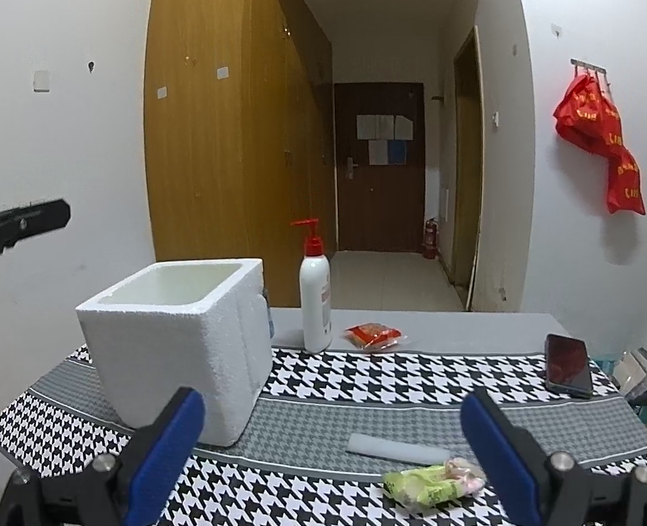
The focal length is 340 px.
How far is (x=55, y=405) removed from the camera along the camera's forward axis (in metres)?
0.35

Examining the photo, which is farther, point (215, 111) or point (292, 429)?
point (215, 111)

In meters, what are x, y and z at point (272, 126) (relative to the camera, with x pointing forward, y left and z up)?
(1.841, 0.298, 0.798)

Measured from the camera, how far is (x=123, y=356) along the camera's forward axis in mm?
295

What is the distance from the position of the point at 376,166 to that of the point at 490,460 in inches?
156.54

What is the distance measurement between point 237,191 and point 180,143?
0.41 m

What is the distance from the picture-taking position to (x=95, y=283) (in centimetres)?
127.4

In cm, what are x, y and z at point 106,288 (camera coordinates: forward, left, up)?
(133.7, 101.5, -9.2)

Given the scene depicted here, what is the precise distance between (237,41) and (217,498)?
1.70m

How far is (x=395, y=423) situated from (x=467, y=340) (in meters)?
0.24

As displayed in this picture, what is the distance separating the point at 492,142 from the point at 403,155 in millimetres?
2090

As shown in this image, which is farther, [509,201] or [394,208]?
[394,208]

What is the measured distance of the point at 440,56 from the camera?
3003 mm

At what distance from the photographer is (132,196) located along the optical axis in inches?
59.39

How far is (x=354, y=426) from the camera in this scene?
0.35m

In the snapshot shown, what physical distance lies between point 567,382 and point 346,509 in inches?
13.64

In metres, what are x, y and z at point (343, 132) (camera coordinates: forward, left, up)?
(3.789, -0.226, 1.554)

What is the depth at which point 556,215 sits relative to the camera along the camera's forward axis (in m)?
1.17

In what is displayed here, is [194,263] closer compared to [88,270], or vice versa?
[194,263]

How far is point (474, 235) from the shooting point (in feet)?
8.88

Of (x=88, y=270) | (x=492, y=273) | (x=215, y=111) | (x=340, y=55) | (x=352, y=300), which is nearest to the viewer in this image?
(x=88, y=270)

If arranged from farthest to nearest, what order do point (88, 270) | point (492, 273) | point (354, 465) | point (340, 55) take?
point (340, 55), point (492, 273), point (88, 270), point (354, 465)

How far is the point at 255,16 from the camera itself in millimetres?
1423
